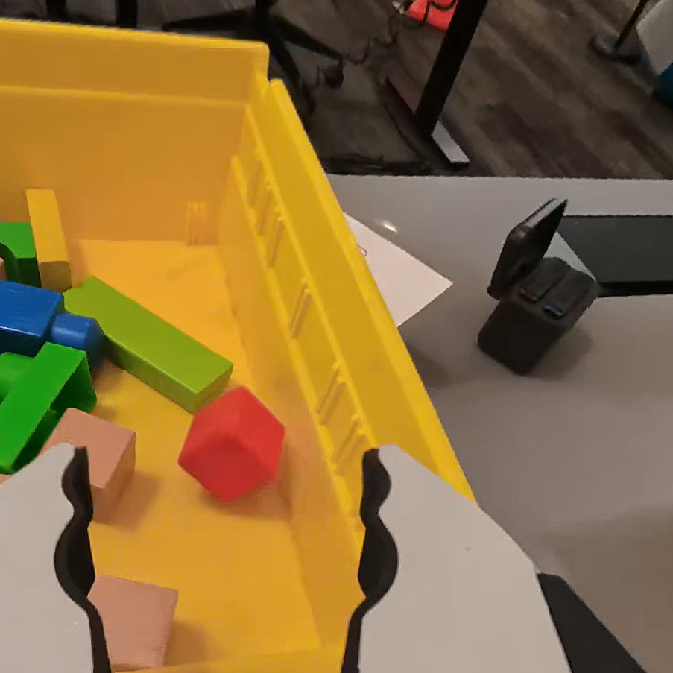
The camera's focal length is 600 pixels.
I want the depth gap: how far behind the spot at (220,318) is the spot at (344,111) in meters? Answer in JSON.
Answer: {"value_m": 2.033}
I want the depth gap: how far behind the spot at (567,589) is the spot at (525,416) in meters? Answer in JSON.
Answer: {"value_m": 0.367}
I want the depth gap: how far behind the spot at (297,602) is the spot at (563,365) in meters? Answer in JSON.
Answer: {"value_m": 0.284}
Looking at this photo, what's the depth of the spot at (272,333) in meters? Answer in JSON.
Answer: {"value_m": 0.279}
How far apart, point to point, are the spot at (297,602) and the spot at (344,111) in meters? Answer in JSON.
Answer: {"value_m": 2.297}
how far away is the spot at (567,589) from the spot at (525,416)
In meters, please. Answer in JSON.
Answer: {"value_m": 0.380}
